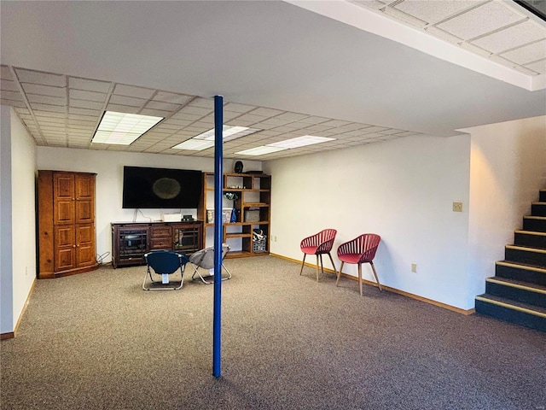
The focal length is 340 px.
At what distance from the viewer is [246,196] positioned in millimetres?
8352

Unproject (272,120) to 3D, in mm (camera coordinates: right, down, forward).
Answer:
(-5, -984, 3898)

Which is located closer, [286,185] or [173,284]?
[173,284]

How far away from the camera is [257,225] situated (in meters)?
8.41

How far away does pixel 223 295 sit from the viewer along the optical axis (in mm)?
4910

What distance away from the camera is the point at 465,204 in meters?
4.30

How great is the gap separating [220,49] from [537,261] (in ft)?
16.2

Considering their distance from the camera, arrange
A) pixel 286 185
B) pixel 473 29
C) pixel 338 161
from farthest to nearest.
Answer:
pixel 286 185 → pixel 338 161 → pixel 473 29

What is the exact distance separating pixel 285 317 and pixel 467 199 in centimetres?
273

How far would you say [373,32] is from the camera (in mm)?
1699

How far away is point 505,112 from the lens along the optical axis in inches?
127

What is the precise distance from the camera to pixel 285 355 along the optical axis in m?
3.11

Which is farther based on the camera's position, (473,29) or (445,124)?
(445,124)

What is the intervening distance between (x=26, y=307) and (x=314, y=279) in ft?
13.7

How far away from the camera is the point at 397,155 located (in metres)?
5.20

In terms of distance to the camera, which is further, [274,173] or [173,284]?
[274,173]

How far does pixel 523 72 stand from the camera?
2.52 metres

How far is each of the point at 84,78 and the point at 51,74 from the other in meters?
0.30

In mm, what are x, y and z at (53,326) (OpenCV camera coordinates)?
(-2408, 1332, 3688)

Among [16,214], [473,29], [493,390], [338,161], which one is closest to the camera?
[473,29]

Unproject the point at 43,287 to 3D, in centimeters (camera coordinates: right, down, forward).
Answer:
(-348, 125, 512)

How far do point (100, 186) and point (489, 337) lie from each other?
6840 mm

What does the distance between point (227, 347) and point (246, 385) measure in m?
0.68
